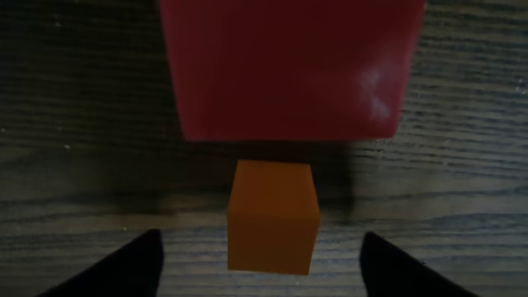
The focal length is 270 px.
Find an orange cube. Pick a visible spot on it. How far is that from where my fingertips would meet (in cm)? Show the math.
Where the fingertips would meet: at (258, 248), depth ≈ 9.6 cm
Orange cube: at (274, 216), depth ≈ 7.1 cm
Ahead = object depth − fingertip depth = 7.1 − 9.6 = -2.5 cm
Right of the fingertips ≈ 0.4 cm
Down from the fingertips ≈ -1.8 cm
Straight-line distance = √(ahead² + right² + down²) = √((-2.5)² + 0.4² + (-1.8)²) = 3.1 cm
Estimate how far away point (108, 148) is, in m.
0.095
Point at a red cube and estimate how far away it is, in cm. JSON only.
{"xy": [289, 70], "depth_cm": 5.7}
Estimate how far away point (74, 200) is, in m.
0.107
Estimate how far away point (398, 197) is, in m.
0.100
